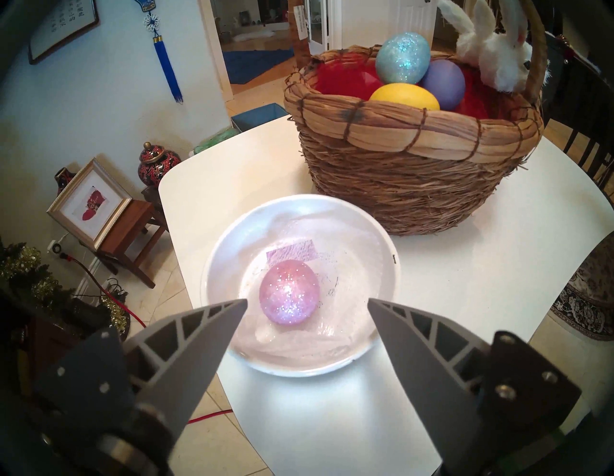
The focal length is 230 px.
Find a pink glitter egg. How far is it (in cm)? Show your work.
Pixel: (288, 288)
Edge pixels: (288, 325), (291, 259)
Apparent size = sqrt((291 - 288)^2 + (325 - 259)^2) = 66 px
True size: about 4.4 cm
Distance = focal length * true size / apparent size = 230 * 4.4 / 66 = 15.3 cm
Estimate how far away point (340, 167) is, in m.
0.187
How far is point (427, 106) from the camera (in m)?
0.150
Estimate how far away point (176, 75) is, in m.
1.023
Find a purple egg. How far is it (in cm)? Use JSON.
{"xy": [444, 80], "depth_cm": 16.1}
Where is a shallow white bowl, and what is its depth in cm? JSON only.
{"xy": [357, 266], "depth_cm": 19.5}
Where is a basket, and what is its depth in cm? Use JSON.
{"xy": [418, 169], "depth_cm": 15.4}
